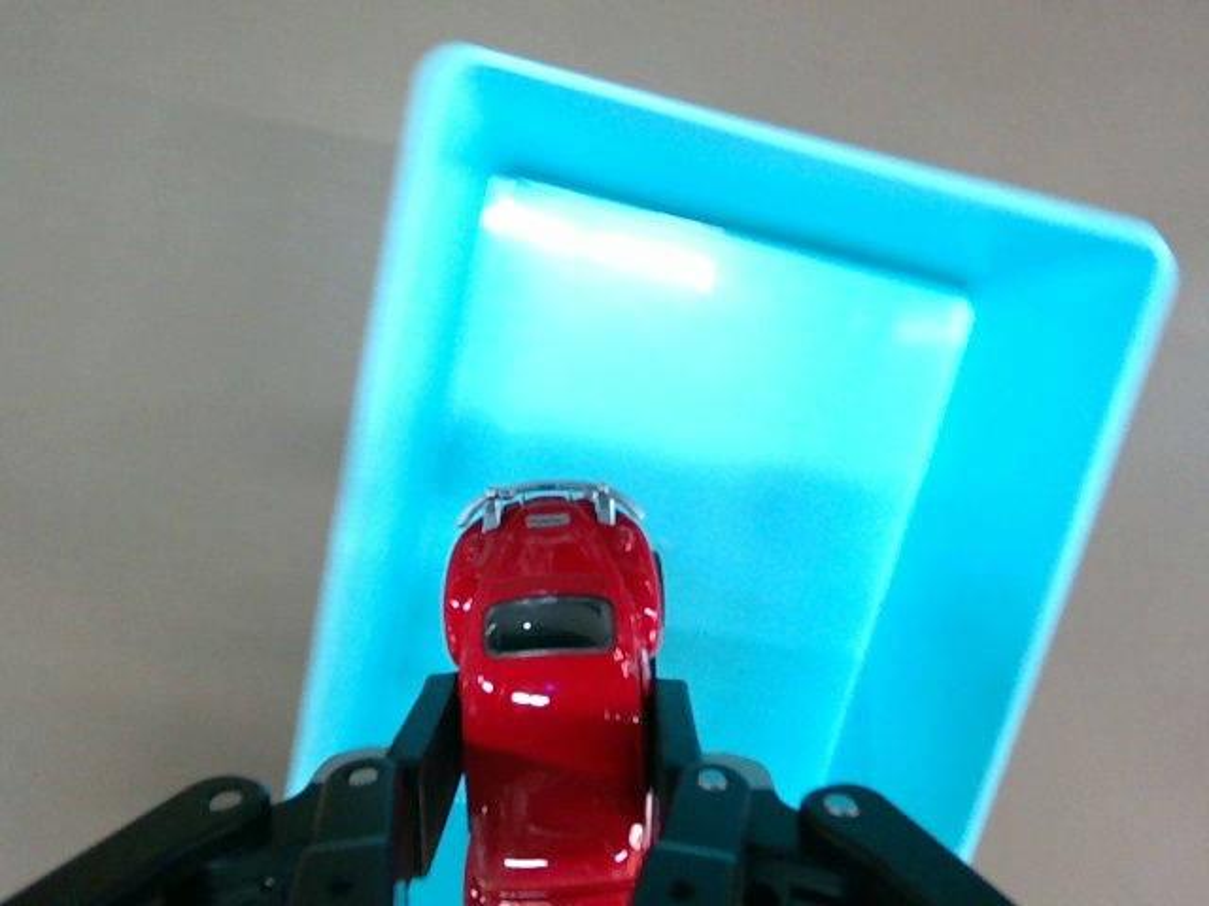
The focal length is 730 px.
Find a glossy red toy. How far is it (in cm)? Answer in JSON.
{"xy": [552, 584], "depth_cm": 14.4}
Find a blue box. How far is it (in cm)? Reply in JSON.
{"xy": [854, 367], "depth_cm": 33.4}
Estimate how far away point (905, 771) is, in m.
0.302
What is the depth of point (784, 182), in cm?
25.6
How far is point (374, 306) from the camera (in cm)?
32.0
